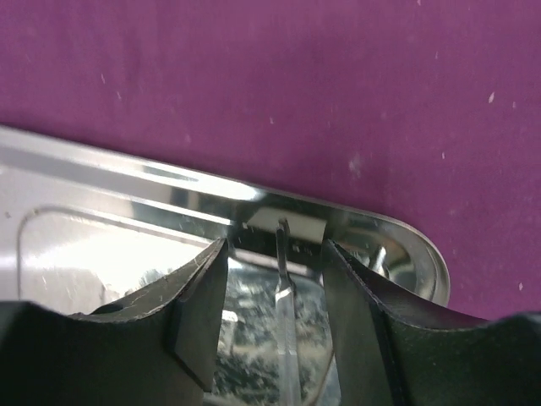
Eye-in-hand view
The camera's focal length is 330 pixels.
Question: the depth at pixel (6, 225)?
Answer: That's 16.4 cm.

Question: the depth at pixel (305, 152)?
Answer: That's 13.8 cm.

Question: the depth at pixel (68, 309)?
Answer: That's 17.6 cm.

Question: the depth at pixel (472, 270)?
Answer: That's 14.4 cm.

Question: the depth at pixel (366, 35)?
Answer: That's 12.2 cm.

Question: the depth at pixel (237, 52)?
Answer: That's 13.0 cm.

